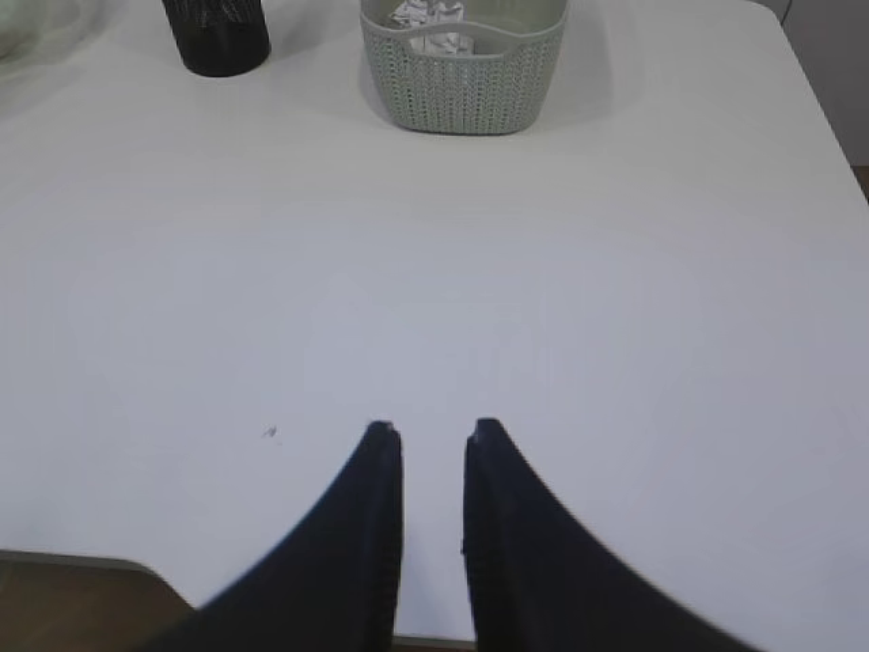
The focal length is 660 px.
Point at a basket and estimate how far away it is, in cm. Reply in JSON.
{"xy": [467, 76], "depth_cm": 47.6}
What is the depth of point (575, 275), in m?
0.437
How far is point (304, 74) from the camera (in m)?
0.587
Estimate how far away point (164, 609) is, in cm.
33.3
